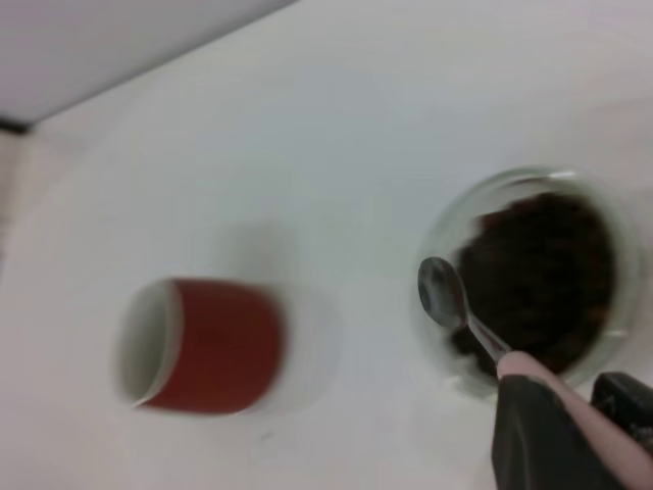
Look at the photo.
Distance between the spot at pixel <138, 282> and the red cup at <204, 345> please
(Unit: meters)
It's about 0.250 m.
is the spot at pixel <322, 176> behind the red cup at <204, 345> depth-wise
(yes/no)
Yes
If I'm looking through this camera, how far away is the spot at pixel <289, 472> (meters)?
Approximately 0.404 m.
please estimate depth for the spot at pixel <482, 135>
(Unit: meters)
The spot at pixel <482, 135> sits about 0.350 m away.
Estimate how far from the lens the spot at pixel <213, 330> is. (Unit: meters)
About 0.387 m.
